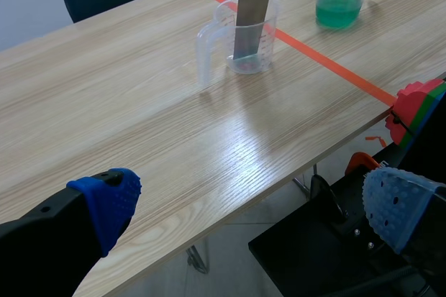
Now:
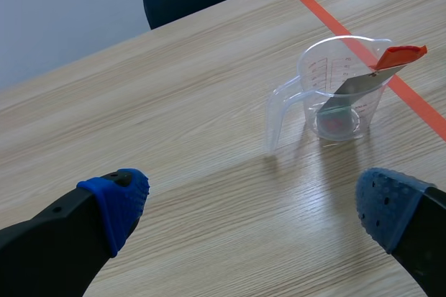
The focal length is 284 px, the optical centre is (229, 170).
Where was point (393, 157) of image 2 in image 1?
[291, 78]
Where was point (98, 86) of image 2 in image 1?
[32, 69]
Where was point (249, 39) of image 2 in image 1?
[169, 21]
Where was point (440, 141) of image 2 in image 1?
[318, 65]
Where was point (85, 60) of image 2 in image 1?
[8, 50]
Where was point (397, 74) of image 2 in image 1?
[284, 31]
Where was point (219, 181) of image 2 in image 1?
[166, 115]
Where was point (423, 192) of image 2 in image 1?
on the gripper
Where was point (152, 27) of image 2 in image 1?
[74, 21]
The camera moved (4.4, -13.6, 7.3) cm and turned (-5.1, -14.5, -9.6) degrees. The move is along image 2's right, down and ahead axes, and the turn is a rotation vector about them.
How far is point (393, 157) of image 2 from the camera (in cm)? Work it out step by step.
Same point in image 1: (291, 78)
Lens distortion: small
Without the rotation = (291, 78) rotated by (5.1, 14.5, 9.6) degrees = (396, 58)
Parallax in y = 58 - 157 = -99 px
Pixels from centre = 58 - 170 = -112 px
Depth = (focal length * move down - pixels from centre * move ahead) / parallax = (284 * (-13.6) - (-112) * 7.3) / (-99) = (-3862.4 - (-817.6)) / (-99) = -3044.8 / (-99) = 30.8 cm
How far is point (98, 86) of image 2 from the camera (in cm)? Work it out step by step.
Same point in image 1: (32, 69)
Lens distortion: small
Without the rotation = (32, 69) rotated by (5.1, 14.5, 9.6) degrees = (138, 30)
Parallax in y = 30 - 86 = -56 px
Pixels from centre = 30 - 170 = -140 px
Depth = (focal length * move down - pixels from centre * move ahead) / parallax = (284 * (-13.6) - (-140) * 7.3) / (-56) = (-3862.4 - (-1022)) / (-56) = -2840.4 / (-56) = 50.7 cm
